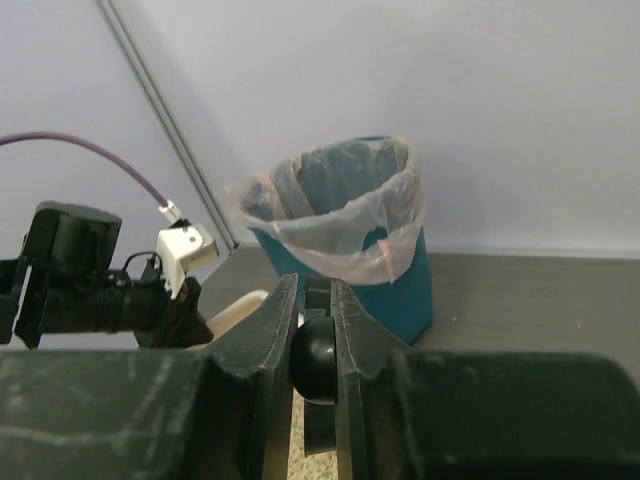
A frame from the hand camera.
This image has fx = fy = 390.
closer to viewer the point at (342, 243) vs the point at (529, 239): The point at (342, 243)
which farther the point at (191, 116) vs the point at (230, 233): The point at (230, 233)
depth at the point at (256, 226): 443 mm
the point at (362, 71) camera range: 644 mm
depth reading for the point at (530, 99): 553 mm
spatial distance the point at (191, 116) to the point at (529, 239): 749 mm
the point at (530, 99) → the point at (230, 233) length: 785 mm
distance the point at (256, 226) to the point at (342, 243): 104 mm
